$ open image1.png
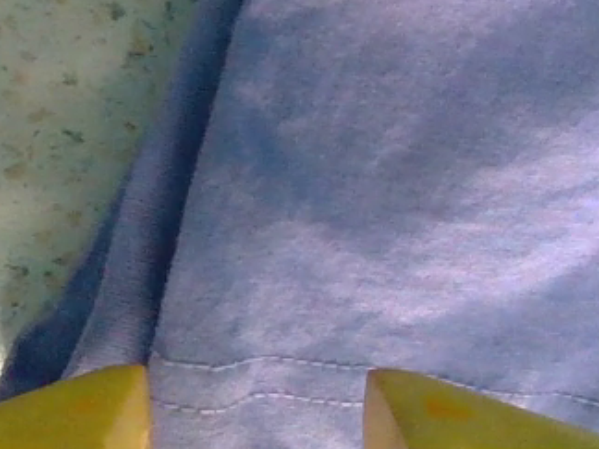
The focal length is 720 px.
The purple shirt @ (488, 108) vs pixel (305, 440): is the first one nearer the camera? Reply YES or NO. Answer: YES
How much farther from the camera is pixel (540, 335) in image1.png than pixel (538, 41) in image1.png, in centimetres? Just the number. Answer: 3.1
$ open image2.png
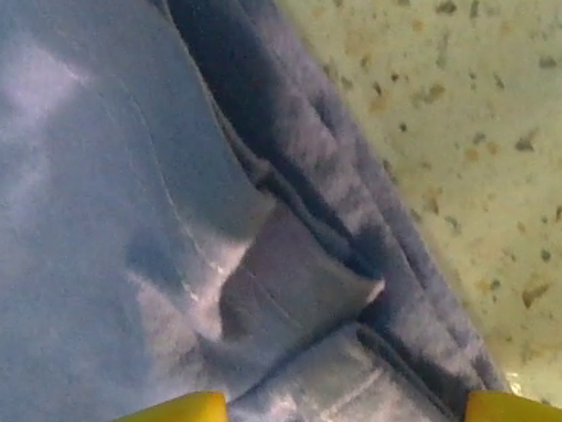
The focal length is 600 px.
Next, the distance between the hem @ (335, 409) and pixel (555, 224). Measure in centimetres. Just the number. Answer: 4.8
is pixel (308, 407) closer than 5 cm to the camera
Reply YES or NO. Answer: NO
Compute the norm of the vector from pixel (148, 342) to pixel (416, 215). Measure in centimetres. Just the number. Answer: 5.3
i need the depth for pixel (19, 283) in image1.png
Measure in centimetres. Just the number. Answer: 12.0
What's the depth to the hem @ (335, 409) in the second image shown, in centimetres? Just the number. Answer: 10.3
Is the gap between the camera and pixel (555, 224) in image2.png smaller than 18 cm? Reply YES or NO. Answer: YES
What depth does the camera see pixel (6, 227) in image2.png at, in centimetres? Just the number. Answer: 11.2
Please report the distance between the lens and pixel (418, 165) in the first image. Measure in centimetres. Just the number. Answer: 11.9
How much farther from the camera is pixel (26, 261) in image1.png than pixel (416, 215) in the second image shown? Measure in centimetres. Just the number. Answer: 2.2
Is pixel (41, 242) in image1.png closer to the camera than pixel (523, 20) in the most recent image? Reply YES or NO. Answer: NO
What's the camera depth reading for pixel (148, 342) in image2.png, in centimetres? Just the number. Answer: 11.1
